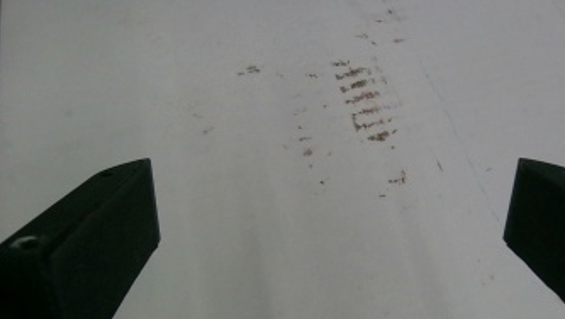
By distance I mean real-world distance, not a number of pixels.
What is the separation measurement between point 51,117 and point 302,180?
0.162m

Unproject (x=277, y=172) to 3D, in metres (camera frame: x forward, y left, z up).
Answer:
(0.240, 0.003, -0.008)

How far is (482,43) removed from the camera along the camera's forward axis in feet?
1.026

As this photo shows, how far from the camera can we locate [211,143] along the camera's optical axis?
0.241 meters

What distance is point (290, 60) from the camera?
0.276 meters

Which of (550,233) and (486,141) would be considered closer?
(550,233)

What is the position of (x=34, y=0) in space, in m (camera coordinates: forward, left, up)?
(0.266, 0.177, 0.113)

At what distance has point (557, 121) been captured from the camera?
0.952ft

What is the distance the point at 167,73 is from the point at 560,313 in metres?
0.302

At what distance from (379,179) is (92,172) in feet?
0.591

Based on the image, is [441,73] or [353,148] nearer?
[353,148]

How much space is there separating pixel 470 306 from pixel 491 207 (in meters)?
0.070

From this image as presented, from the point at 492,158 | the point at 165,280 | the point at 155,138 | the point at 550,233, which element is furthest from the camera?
the point at 492,158

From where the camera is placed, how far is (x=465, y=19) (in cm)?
32.2

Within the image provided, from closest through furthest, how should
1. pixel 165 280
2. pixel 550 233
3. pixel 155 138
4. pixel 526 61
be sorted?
pixel 550 233, pixel 165 280, pixel 155 138, pixel 526 61

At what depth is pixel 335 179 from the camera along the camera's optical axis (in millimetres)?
243

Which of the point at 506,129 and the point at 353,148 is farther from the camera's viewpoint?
the point at 506,129

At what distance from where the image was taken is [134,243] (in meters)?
0.084

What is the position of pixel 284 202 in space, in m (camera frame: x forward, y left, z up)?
(0.232, -0.001, -0.027)

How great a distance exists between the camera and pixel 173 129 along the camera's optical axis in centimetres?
24.2

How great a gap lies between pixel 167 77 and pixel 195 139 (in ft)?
0.171

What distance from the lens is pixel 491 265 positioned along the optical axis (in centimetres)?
23.4

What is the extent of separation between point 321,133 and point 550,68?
8.92 inches
